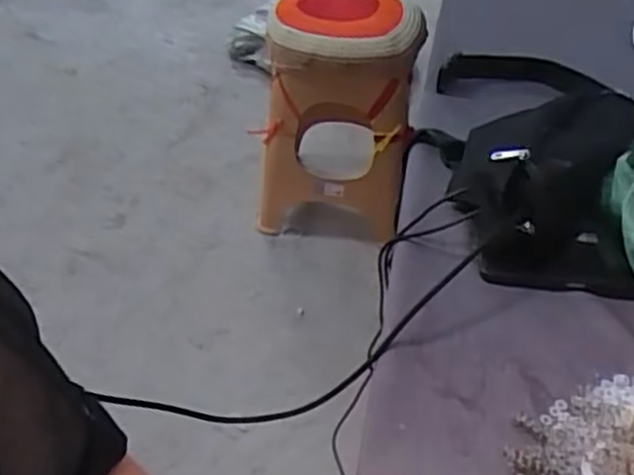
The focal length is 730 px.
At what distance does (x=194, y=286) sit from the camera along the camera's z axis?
1.66 metres

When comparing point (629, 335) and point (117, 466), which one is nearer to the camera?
point (117, 466)

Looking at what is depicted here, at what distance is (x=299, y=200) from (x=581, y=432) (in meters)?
1.26

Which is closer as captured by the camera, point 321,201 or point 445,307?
point 445,307

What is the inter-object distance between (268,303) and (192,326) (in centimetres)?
17.1

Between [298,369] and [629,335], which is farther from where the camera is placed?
[298,369]

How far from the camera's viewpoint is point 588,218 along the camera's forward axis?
2.327 ft

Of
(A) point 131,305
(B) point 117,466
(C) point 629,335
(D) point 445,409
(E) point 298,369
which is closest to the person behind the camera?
(B) point 117,466

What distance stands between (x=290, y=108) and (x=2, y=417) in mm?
1297

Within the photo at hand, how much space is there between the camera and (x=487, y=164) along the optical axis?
72.9 centimetres

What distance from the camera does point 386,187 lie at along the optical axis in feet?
5.28

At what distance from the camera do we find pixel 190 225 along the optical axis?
180.8 centimetres

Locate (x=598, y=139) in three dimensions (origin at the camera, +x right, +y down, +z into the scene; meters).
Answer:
(0.291, -0.102, 0.741)

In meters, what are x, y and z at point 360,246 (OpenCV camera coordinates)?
(0.103, 0.022, 1.725)

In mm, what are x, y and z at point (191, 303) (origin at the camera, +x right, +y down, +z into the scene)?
(-275, 146, 1629)

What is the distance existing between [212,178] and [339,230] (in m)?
0.42

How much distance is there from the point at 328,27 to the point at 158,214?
0.65 m

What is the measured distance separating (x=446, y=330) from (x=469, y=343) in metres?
0.02

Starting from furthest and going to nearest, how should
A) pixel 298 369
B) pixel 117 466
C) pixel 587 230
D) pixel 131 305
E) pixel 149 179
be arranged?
pixel 149 179
pixel 131 305
pixel 298 369
pixel 587 230
pixel 117 466

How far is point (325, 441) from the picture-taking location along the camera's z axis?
1.29m

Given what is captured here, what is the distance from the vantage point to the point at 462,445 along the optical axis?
0.54 m

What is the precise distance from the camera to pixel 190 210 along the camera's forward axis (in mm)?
1839

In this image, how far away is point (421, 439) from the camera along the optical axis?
1.771 ft
